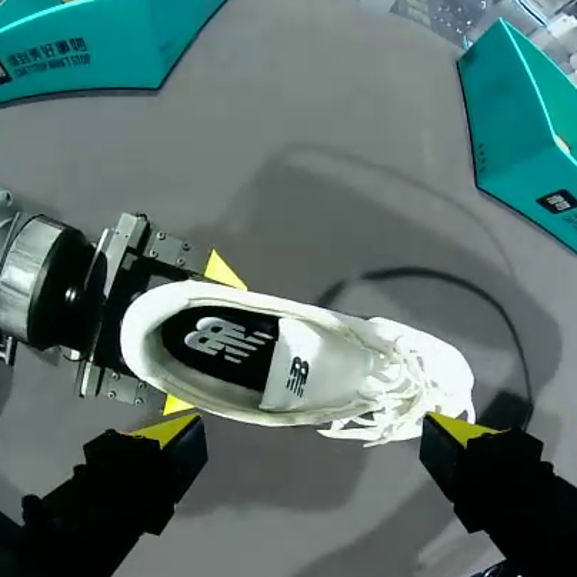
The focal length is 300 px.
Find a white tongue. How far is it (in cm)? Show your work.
Pixel: (317, 370)
Edge pixels: (310, 409), (328, 332)
Apparent size = sqrt((328 - 310)^2 + (409 - 332)^2) = 79 px
Physical size ≈ 4.6 cm
Depth = focal length * physical size / apparent size = 300 * 4.6 / 79 = 17.5 cm
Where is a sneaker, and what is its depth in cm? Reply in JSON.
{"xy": [254, 359], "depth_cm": 21.8}
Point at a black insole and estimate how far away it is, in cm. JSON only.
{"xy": [226, 344], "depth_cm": 21.1}
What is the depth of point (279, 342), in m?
0.158
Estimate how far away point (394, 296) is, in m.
0.293
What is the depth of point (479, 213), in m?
0.334
